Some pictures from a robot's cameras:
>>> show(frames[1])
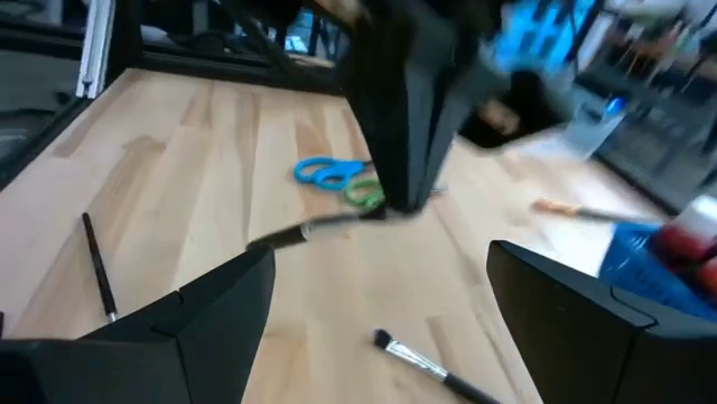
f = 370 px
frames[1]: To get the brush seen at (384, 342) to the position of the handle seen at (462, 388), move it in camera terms 5 centimeters to the right, 2 centimeters down and 1 centimeter back.
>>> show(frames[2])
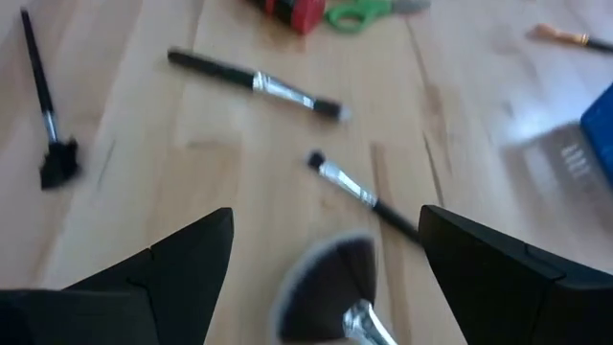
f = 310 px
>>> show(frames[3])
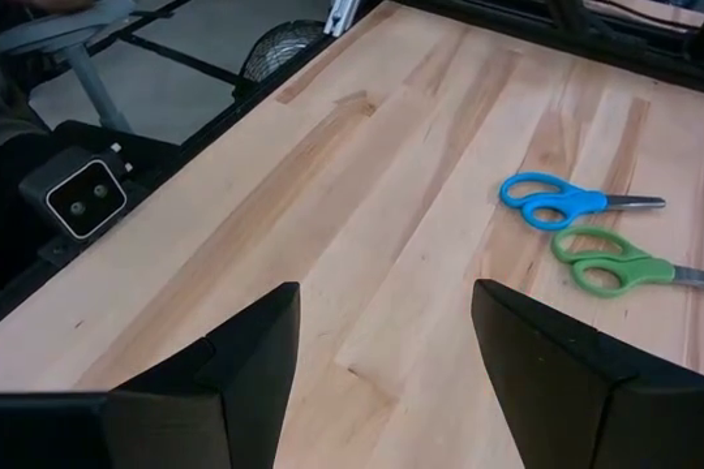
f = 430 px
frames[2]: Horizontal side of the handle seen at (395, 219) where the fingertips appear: left
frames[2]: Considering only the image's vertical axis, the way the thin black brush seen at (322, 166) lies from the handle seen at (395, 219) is up.
